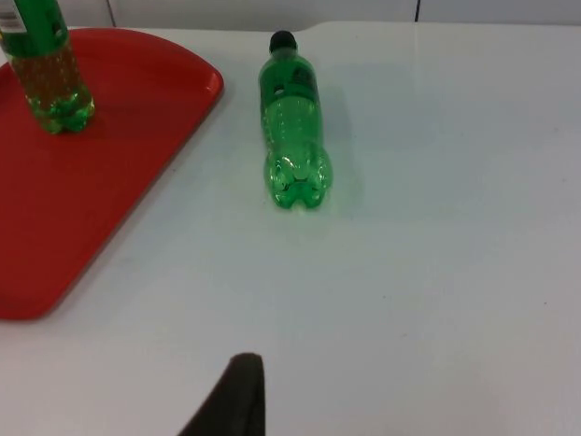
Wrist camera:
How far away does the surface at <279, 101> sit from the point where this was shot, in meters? 0.528
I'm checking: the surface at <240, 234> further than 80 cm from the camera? no
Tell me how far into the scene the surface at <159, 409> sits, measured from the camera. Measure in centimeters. 39.3
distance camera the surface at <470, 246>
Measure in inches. 18.8
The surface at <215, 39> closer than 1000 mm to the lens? yes
